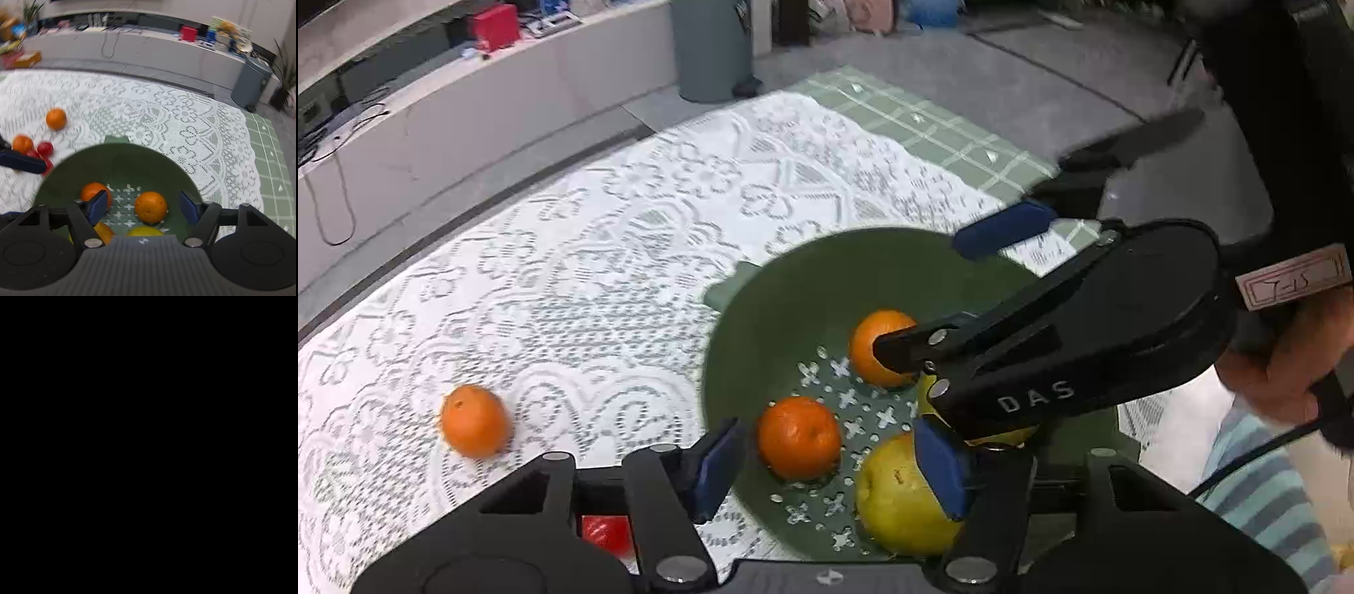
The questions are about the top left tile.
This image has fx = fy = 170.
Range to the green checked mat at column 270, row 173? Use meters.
0.314 meters
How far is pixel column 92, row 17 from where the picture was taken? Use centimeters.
125.7 centimeters
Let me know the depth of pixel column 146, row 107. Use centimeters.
39.6 centimeters
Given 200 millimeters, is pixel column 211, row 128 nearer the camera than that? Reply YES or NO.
NO
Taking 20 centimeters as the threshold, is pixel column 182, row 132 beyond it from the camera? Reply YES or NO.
YES
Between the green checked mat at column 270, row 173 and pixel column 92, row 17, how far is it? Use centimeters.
184.5 centimeters
